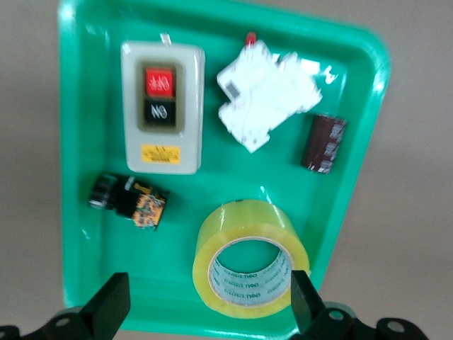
How far forward until the jaws are level with the green tray at (102, 244), in cm? around 12.8 centimeters
Figure out whether the green tray at (102, 244) lies left or right of the hand. left
L/R offset to the yellow roll at (252, 295) from the tips, in cm? 3.5 centimeters right
From the tips of the fingers, how far forward along the approach axis is the yellow roll at (252, 295), in cm? around 11.6 centimeters
